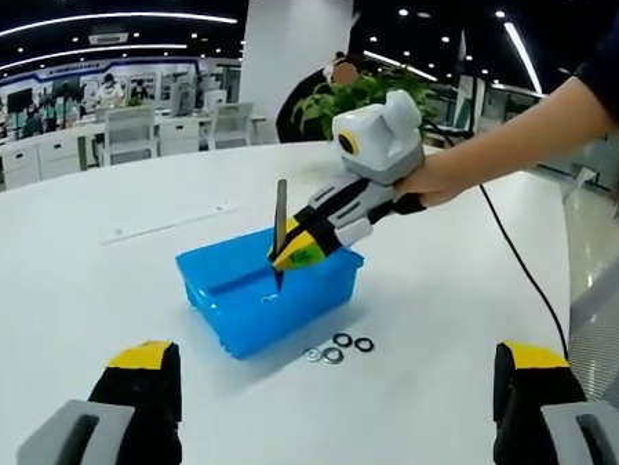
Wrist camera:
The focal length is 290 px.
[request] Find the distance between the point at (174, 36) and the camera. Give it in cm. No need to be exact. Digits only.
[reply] 423
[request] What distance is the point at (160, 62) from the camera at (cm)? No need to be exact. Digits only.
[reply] 460
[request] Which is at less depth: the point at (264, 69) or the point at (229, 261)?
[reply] point at (229, 261)
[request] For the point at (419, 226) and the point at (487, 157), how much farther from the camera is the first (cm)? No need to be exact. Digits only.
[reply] 29
